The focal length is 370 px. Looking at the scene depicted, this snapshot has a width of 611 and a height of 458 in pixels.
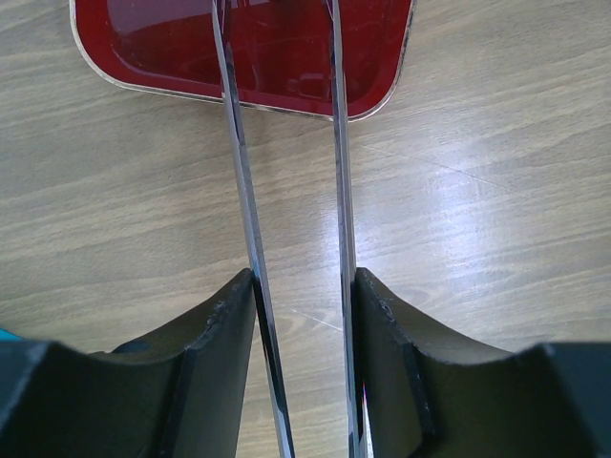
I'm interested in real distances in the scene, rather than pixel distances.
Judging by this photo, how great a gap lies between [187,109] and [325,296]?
14.5 cm

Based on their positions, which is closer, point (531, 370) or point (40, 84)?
point (531, 370)

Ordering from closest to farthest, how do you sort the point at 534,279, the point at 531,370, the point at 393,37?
the point at 531,370 → the point at 393,37 → the point at 534,279

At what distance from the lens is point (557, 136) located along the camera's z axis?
218mm

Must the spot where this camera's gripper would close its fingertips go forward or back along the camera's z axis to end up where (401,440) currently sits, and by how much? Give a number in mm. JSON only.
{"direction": "back", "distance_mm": 72}

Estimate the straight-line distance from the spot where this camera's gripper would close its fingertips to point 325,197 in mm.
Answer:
91

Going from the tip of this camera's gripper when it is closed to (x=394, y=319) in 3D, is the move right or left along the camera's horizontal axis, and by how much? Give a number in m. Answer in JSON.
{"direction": "right", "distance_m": 0.023}

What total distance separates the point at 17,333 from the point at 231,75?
23.7 centimetres

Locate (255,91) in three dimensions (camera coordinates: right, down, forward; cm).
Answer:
(-3.0, -7.9, 20.8)

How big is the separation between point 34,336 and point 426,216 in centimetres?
28.5

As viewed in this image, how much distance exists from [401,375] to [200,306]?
0.055m

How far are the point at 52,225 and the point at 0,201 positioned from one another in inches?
1.29

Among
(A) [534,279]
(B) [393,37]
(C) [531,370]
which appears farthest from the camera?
(A) [534,279]

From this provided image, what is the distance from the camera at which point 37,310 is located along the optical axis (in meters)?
0.258

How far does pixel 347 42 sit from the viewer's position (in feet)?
0.654

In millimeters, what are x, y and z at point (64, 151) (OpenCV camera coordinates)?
(-147, -49, 222)

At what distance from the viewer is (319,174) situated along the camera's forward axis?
8.88 inches

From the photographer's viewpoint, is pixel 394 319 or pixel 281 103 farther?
pixel 281 103

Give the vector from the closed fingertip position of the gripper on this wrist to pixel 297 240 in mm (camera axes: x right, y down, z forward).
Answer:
(-5, -12, 90)

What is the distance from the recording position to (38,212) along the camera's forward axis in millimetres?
234

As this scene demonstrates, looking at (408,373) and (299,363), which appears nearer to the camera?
(408,373)

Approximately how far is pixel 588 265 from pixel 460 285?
8.5 centimetres

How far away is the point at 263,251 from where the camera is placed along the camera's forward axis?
0.242m

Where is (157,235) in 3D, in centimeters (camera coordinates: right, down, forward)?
(-9.7, 0.2, 23.9)

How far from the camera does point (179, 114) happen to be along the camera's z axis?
215mm

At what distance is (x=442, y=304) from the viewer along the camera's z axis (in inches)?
10.02

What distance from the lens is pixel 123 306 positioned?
25.6 cm
